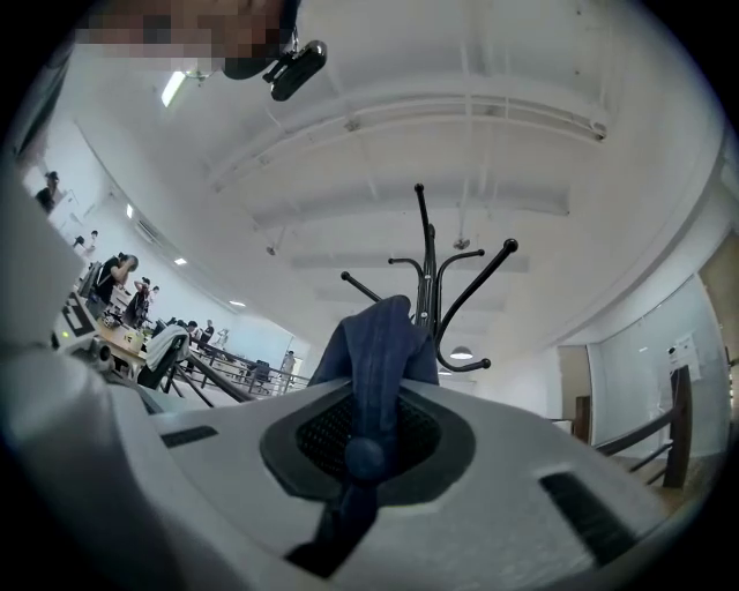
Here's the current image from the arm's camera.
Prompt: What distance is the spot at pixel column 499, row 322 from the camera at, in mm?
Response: Its depth is about 4062 mm.

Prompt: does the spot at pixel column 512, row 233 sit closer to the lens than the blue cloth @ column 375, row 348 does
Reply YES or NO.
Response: NO

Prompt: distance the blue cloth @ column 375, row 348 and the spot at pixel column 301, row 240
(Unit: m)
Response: ~3.898 m

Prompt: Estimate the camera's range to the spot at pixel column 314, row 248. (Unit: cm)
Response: 370.0 cm, roughly.

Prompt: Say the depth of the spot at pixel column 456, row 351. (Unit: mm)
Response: That's 3585 mm.

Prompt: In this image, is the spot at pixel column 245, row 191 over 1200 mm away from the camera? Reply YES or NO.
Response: YES

